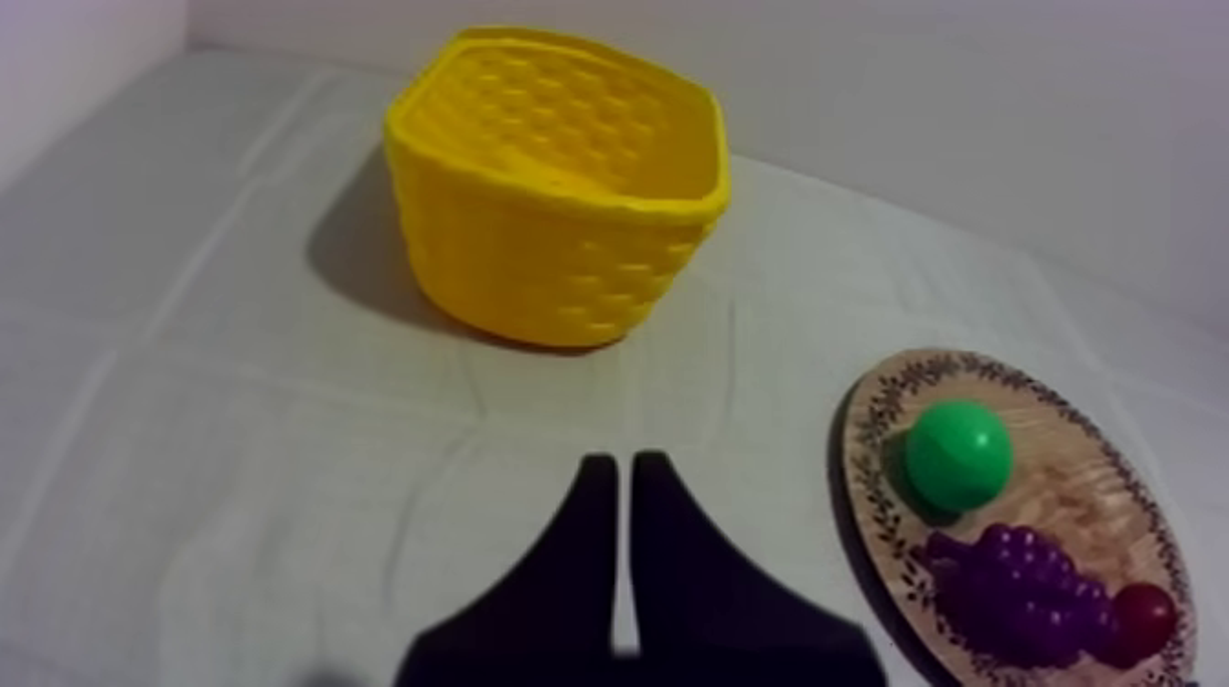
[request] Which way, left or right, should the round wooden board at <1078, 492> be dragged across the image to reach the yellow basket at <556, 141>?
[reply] Left
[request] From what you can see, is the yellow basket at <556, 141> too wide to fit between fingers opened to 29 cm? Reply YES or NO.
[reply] NO
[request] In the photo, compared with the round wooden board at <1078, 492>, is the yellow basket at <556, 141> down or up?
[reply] Up
